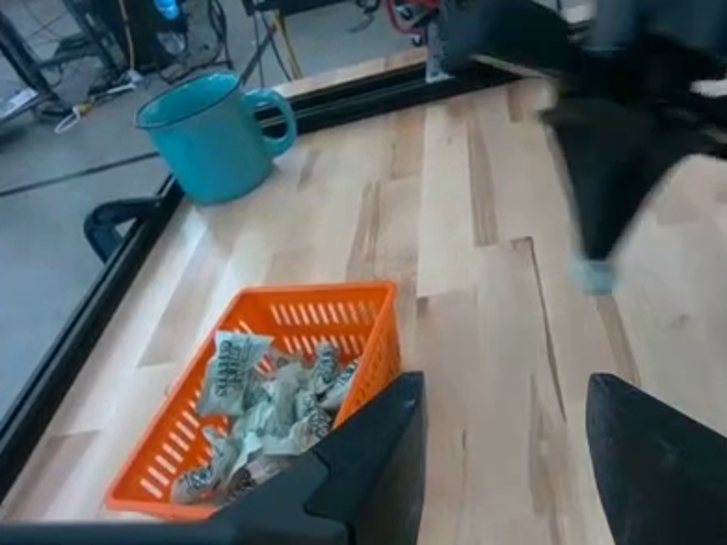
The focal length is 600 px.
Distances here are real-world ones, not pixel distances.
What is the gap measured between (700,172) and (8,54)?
13.630 feet

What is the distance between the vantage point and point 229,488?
12.67 inches

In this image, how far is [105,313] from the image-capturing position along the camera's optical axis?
53.7 centimetres

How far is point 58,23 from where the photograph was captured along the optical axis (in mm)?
3928

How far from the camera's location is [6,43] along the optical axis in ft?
12.15

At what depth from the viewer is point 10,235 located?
3.07m

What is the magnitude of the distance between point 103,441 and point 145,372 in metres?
0.06

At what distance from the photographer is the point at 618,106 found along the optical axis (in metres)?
0.25

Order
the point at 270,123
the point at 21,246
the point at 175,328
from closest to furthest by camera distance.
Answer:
the point at 175,328, the point at 270,123, the point at 21,246

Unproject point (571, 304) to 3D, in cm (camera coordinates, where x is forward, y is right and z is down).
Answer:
(36.7, 13.2, 2.0)

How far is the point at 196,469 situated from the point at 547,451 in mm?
182

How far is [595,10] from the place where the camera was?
10.85 inches

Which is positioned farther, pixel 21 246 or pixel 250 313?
pixel 21 246

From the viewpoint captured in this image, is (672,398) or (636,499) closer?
(636,499)

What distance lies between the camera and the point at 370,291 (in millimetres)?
359

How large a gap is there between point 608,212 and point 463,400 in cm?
13.6

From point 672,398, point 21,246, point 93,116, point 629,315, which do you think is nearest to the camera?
point 672,398

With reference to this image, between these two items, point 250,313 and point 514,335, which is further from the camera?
point 250,313

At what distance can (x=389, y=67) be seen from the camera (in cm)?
74.1

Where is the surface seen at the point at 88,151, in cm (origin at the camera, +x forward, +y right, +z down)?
(358.8, -148.9, -66.2)

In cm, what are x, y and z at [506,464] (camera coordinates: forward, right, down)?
(29.9, 7.4, 9.8)

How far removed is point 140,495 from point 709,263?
34.9 centimetres

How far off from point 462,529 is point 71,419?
0.30m
